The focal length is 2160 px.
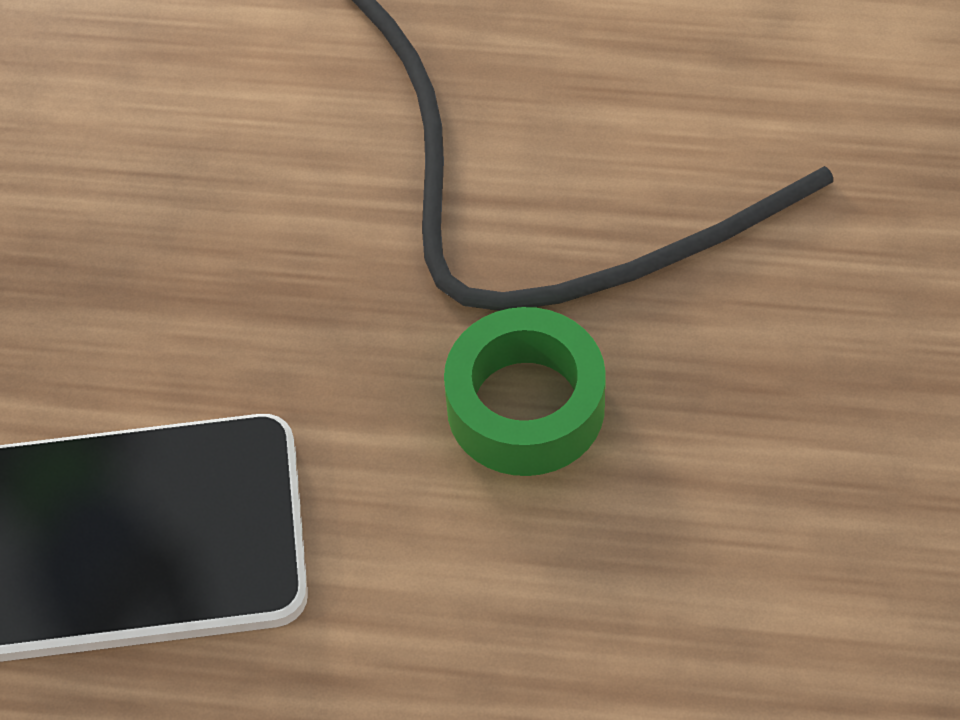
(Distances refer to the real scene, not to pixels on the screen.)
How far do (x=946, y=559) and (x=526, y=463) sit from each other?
12.7 cm

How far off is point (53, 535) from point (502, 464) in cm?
13.5

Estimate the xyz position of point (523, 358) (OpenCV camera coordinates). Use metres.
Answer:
(0.014, 0.000, 0.675)

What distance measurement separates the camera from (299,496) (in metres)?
0.653

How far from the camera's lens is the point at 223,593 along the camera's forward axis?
0.630m

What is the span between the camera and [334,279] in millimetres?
697

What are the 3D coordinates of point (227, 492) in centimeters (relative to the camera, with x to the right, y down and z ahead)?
(-7.6, 4.0, 64.7)

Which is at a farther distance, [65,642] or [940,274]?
[940,274]

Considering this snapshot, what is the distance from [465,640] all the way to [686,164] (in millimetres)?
185

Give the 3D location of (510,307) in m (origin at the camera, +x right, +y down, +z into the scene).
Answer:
(0.010, -0.017, 0.684)

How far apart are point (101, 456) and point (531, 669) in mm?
146

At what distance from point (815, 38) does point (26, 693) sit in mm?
342

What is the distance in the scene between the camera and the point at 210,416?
2.202ft

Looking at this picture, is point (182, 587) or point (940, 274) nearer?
point (182, 587)

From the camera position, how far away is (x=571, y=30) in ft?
2.453

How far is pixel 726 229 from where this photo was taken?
2.277ft

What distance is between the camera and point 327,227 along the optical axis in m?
0.707

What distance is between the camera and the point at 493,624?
0.630m

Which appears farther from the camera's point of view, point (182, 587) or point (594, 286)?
point (594, 286)

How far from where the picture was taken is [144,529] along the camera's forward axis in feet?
2.105

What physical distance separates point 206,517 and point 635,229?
0.170 meters
